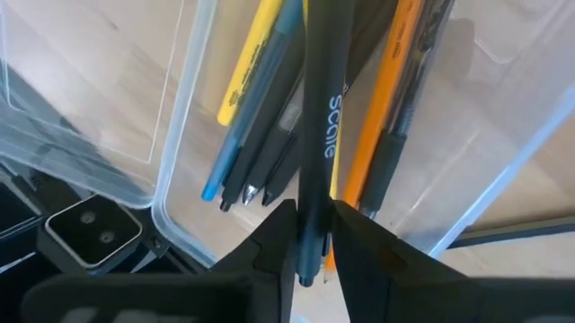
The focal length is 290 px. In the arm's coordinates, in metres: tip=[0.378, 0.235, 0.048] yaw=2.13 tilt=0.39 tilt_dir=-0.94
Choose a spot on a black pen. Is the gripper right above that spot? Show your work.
Black pen: pixel (393, 134)
Where the gripper would land: (315, 210)
Gap right in the image ≈ 0.023 m
Gap up in the image ≈ 0.025 m
Image right, in the arm's axes = (cos(yaw), sin(yaw)) = (cos(2.13), sin(2.13)) = (-0.531, 0.848)
Image up, in the arm's axes = (-sin(yaw), cos(yaw)) = (-0.848, -0.531)
Move = gap right · image right + gap up · image up = 0.023 · (-0.531, 0.848) + 0.025 · (-0.848, -0.531) = (-0.033, 0.006) m
Goal = tip + move = (0.378, 0.235) + (-0.033, 0.006) = (0.345, 0.241) m
Distance to move = √((-0.033)² + 0.006²) = 0.034 m
Lined up (within 0.02 m)? 0.034 ≥ 0.02, so no
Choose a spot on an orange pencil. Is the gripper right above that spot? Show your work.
Orange pencil: pixel (368, 137)
Where the gripper would land: (315, 210)
Gap right in the image ≈ 0.013 m
Gap up in the image ≈ 0.023 m
Image right, in the arm's axes = (cos(yaw), sin(yaw)) = (cos(2.13), sin(2.13)) = (-0.531, 0.848)
Image up, in the arm's axes = (-sin(yaw), cos(yaw)) = (-0.848, -0.531)
Move = gap right · image right + gap up · image up = 0.013 · (-0.531, 0.848) + 0.023 · (-0.848, -0.531) = (-0.026, -0.001) m
Goal = tip + move = (0.378, 0.235) + (-0.026, -0.001) = (0.352, 0.234) m
Distance to move = √((-0.026)² + (-0.001)²) = 0.026 m
Lined up (within 0.02 m)? 0.026 ≥ 0.02, so no
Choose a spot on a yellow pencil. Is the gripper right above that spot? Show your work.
Yellow pencil: pixel (258, 28)
Where the gripper would land: (315, 210)
Gap right in the image ≈ -0.041 m
Gap up in the image ≈ 0.065 m
Image right, in the arm's axes = (cos(yaw), sin(yaw)) = (cos(2.13), sin(2.13)) = (-0.531, 0.848)
Image up, in the arm's axes = (-sin(yaw), cos(yaw)) = (-0.848, -0.531)
Move = gap right · image right + gap up · image up = -0.041 · (-0.531, 0.848) + 0.065 · (-0.848, -0.531) = (-0.033, -0.069) m
Goal = tip + move = (0.378, 0.235) + (-0.033, -0.069) = (0.345, 0.166) m
Distance to move = √((-0.033)² + (-0.069)²) = 0.076 m
Lined up (within 0.02 m)? 0.076 ≥ 0.02, so no
